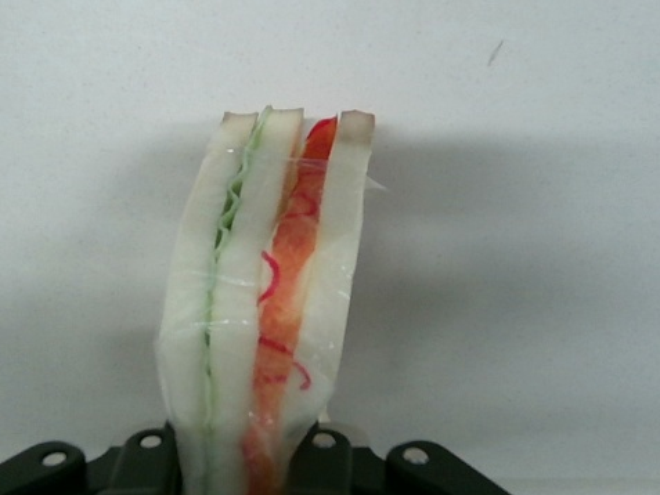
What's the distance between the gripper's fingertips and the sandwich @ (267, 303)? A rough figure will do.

2 in

